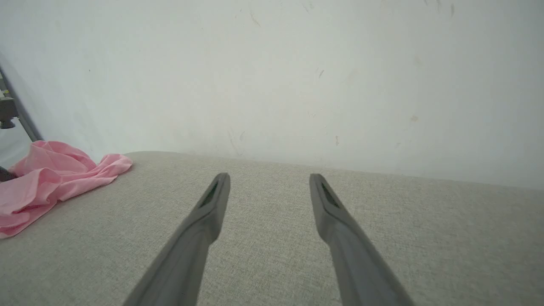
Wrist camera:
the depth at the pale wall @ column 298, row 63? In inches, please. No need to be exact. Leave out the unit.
15

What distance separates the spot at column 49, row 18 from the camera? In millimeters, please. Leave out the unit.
629

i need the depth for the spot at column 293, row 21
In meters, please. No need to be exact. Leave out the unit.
0.35

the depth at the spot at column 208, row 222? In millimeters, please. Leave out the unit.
81

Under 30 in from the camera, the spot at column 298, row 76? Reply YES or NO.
YES.

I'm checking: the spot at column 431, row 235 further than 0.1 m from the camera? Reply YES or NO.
YES.

